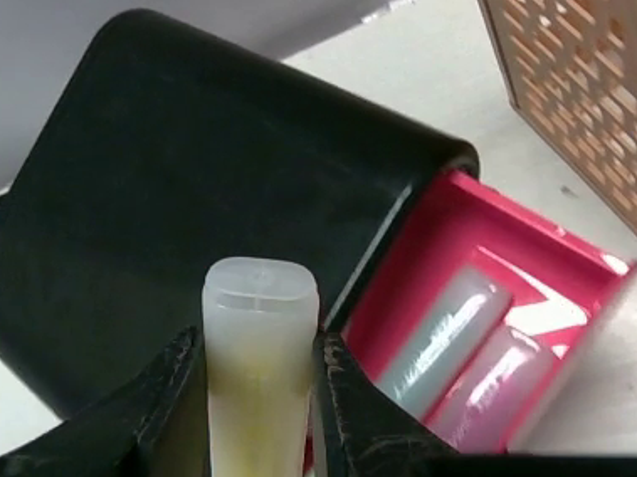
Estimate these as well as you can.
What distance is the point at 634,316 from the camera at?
36.4 centimetres
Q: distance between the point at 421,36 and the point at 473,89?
5.9 centimetres
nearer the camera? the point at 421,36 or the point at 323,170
the point at 323,170
